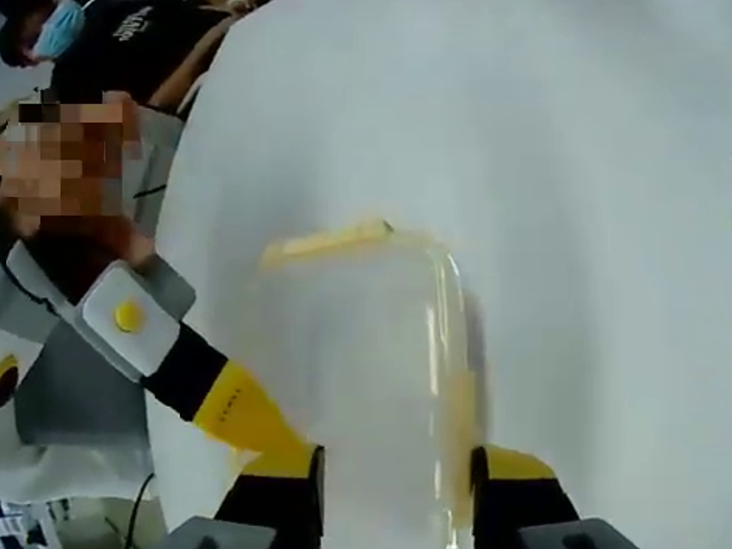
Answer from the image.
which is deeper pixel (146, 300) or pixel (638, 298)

pixel (638, 298)

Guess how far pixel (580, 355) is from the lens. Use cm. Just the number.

15.3

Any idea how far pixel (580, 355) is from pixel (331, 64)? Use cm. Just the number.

34.4

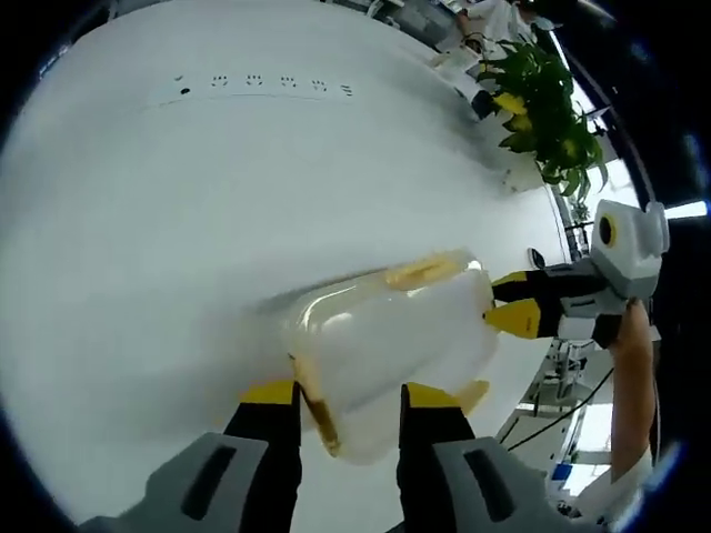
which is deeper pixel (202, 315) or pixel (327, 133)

pixel (327, 133)

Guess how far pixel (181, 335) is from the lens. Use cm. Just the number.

12.9

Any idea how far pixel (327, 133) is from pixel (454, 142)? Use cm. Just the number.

28.9

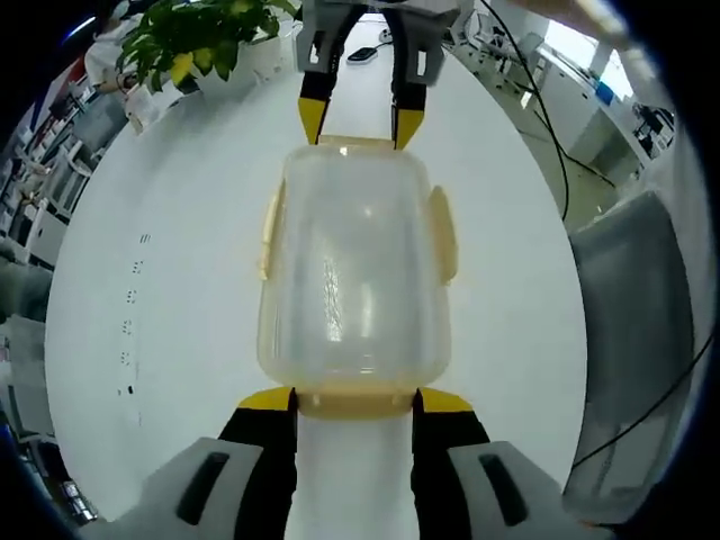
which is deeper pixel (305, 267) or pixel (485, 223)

pixel (485, 223)

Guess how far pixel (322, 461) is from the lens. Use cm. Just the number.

16.6

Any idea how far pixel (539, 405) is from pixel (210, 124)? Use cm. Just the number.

65.3

